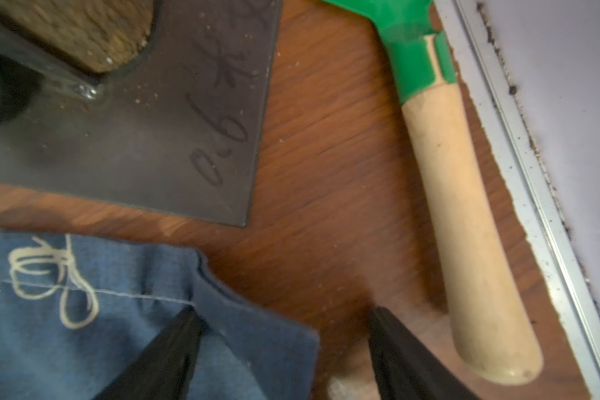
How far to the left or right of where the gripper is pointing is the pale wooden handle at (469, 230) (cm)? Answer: right 6 centimeters
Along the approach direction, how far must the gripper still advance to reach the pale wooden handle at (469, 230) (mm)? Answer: 6 millimeters
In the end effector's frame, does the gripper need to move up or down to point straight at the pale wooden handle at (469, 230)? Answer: up
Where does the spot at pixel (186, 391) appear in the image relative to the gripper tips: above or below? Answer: below
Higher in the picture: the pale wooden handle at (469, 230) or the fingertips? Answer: the pale wooden handle at (469, 230)
